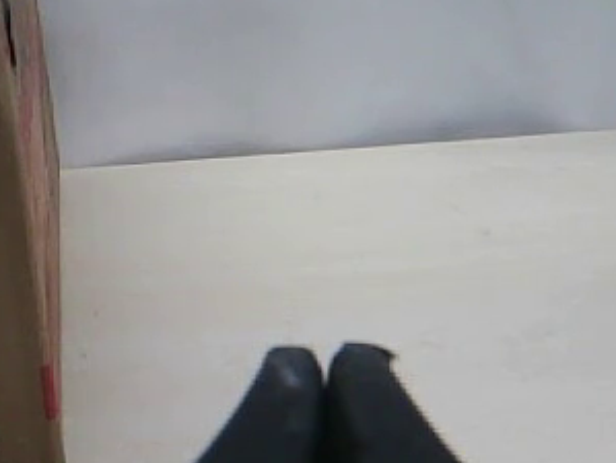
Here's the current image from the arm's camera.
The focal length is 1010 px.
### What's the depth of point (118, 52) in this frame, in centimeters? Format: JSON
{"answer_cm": 63.3}

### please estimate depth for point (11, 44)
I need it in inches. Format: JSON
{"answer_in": 12.5}

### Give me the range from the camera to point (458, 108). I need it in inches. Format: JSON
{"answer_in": 26.9}

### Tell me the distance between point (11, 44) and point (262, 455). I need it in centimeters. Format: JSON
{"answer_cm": 25.7}

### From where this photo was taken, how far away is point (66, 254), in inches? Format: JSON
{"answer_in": 21.6}

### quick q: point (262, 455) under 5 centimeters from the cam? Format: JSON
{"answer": false}

